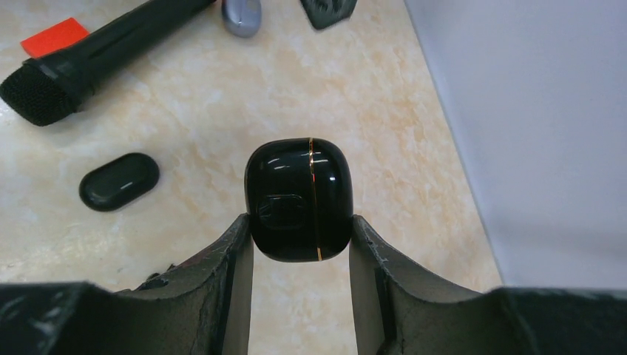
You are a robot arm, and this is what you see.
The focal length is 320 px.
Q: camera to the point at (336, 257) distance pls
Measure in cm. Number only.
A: 39.7
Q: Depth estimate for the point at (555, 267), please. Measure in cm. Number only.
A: 51.0
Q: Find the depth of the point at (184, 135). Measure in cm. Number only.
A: 33.6
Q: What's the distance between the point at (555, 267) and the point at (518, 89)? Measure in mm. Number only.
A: 292
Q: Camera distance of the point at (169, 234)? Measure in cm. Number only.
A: 31.0
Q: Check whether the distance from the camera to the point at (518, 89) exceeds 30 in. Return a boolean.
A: False
